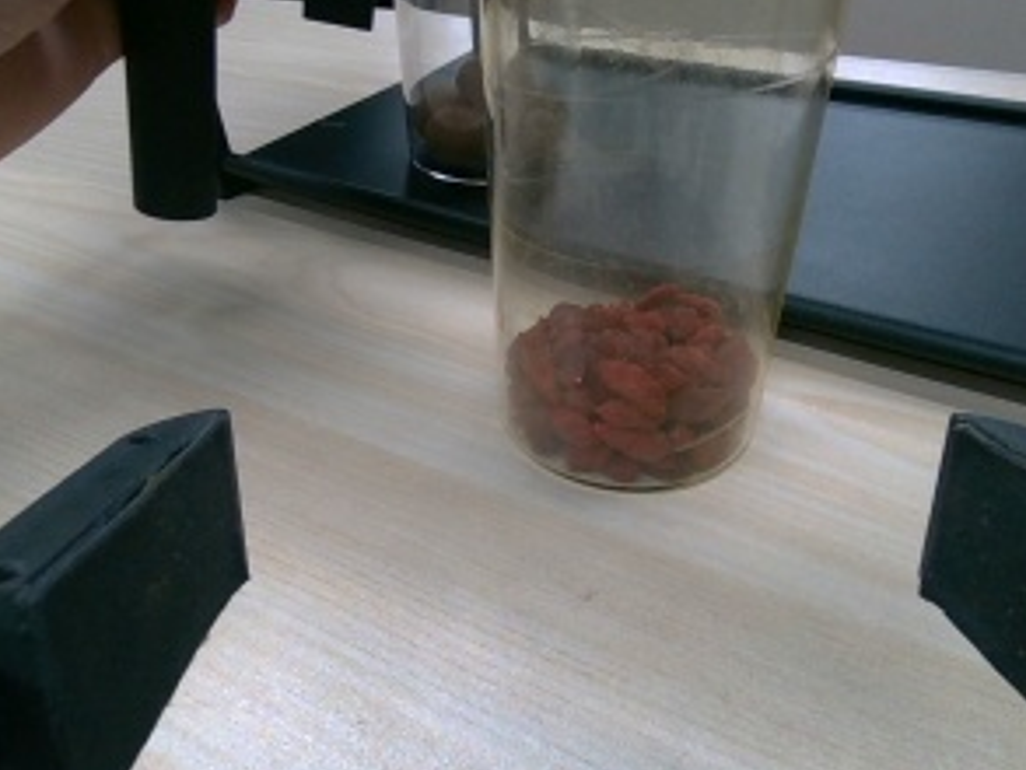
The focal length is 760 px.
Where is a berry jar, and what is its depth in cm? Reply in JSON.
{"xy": [639, 232], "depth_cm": 14.0}
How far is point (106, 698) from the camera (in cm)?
6.5
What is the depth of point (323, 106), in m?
0.396
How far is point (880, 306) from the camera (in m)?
0.219
